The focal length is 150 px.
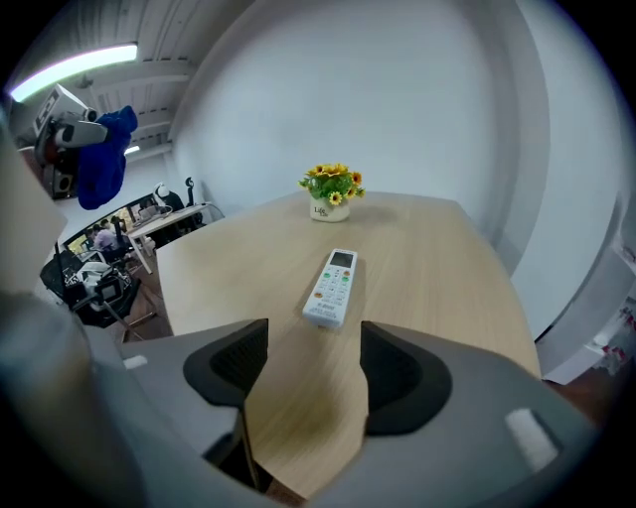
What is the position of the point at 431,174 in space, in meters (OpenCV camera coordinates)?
(0.553, -0.372, 0.585)

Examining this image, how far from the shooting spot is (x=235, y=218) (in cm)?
56.5

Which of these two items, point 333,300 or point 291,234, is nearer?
point 333,300

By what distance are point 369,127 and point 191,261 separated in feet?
3.081

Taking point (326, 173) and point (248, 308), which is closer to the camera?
point (248, 308)

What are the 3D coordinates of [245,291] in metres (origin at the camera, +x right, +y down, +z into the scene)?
(-0.106, 0.061, 0.202)

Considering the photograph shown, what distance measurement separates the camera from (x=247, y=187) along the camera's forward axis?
1.379 metres

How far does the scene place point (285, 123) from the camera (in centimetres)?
84.5

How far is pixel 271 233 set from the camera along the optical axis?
1.238 ft

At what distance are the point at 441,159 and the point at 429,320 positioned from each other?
0.789 metres

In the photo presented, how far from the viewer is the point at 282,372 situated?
0.109 metres

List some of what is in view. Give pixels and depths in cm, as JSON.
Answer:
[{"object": "remote", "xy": [332, 286], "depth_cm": 17.6}]

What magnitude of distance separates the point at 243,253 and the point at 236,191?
5.276 ft

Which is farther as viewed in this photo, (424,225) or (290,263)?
(424,225)

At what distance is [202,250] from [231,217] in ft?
0.976

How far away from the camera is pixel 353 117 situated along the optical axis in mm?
640

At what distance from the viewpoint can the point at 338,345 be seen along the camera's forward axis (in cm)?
12.9

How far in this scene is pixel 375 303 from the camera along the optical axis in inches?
6.59
